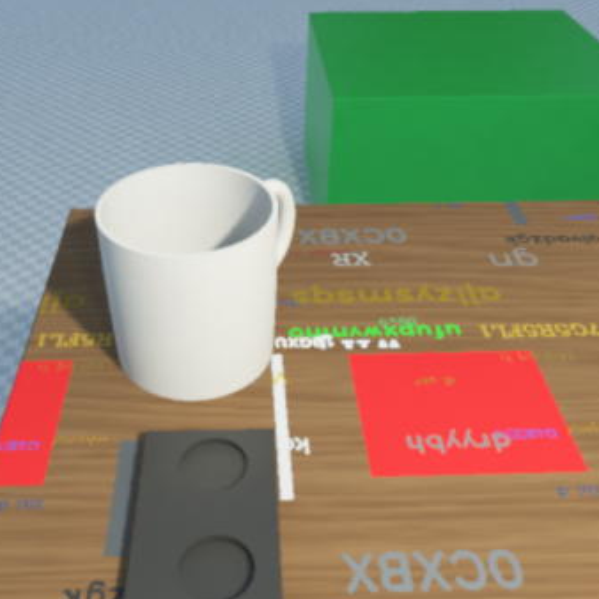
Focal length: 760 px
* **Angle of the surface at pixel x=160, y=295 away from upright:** 0 deg
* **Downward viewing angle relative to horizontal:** 38 deg
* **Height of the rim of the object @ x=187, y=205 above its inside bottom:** 3.4 inches
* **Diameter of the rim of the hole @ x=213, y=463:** 1.2 inches
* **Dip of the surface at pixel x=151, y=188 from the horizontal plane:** 90 deg
